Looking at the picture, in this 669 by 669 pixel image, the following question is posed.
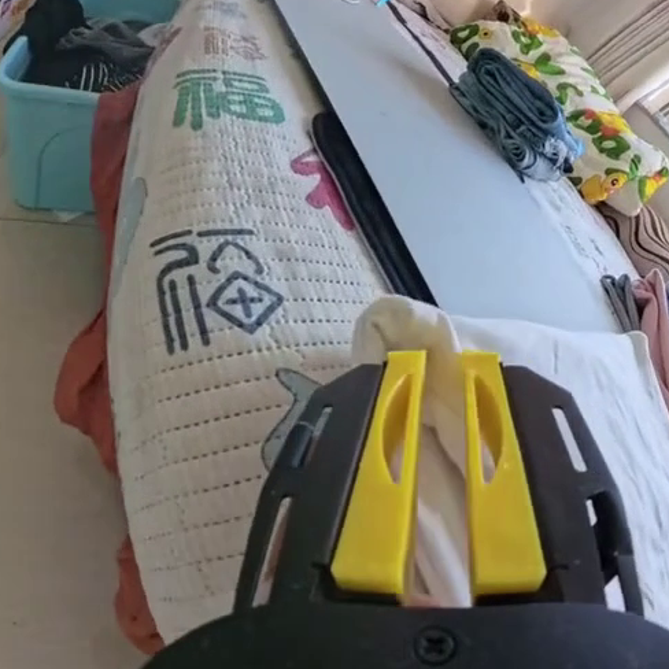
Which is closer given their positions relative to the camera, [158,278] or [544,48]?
[158,278]

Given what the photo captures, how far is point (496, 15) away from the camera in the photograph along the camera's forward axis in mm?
1770

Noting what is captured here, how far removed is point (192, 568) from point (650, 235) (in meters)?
2.125

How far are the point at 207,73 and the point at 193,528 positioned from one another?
40.6 cm

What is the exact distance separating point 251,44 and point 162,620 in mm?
572

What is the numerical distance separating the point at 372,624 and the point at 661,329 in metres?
0.896

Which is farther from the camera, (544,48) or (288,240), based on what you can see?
(544,48)

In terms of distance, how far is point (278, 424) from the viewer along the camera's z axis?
0.196m

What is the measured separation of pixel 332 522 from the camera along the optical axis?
7.1 cm

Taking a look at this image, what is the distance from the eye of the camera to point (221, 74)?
35.4cm

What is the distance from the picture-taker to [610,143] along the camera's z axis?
127.2 centimetres

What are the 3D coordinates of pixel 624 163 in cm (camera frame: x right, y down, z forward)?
(118.4, -76.5, 122.9)

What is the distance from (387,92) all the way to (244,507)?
586 mm

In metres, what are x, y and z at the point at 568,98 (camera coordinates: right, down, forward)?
(0.990, -1.117, 1.344)

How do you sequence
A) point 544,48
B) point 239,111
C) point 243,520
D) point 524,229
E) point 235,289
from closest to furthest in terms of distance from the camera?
point 243,520, point 235,289, point 239,111, point 524,229, point 544,48

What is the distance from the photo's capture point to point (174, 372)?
203 millimetres

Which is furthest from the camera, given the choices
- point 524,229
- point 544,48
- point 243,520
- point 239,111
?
point 544,48

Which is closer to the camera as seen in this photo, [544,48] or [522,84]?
[522,84]

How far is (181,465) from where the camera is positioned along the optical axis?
7.19 inches

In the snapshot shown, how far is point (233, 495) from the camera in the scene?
175 millimetres

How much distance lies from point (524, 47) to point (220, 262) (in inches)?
77.51

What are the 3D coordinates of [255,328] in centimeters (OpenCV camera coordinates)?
(-4.5, -0.4, 22.1)

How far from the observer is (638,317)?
2.179 feet
